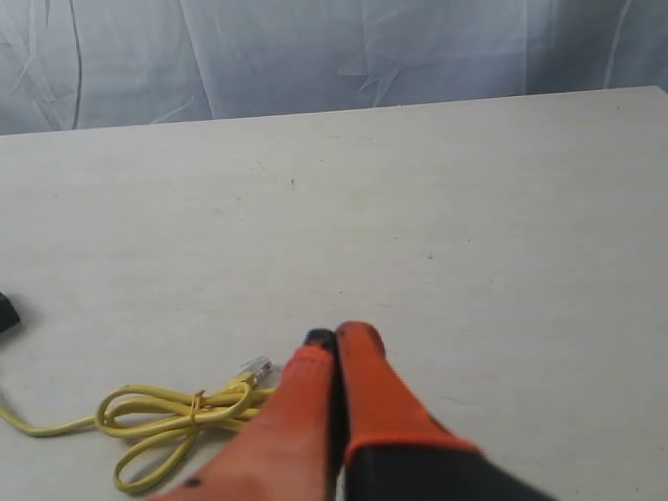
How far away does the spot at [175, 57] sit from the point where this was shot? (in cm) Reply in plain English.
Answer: Along the camera's viewing axis, the spot at [175, 57] is 76.4 cm out.
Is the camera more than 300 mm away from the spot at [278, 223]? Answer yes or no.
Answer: Yes
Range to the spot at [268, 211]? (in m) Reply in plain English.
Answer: From the lens, the spot at [268, 211] is about 0.489 m away.
